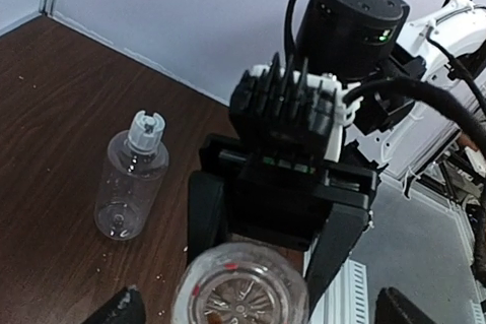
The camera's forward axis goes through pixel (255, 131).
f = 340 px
Prompt: Could you work out the 3D offset from the gripper's fingertips to the wider bottle? Three numbers please, in meters, along the camera axes: x right, y up, z backward.
Response: (-0.122, 0.018, -0.235)

